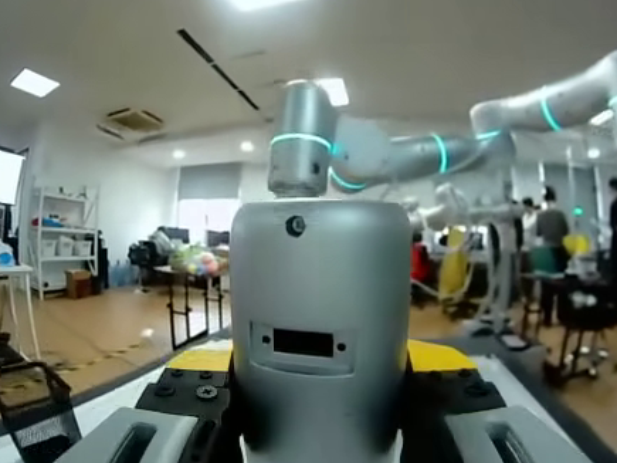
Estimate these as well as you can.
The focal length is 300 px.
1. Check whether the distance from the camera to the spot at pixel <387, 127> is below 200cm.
no
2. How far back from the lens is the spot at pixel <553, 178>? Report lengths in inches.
around 149.0in
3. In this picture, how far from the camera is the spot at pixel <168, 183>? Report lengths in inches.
around 219.8in
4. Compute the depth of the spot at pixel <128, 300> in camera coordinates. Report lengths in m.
around 3.719m
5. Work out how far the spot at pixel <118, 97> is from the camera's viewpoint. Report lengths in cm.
around 285.7cm
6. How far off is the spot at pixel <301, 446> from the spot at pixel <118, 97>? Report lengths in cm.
around 399.4cm
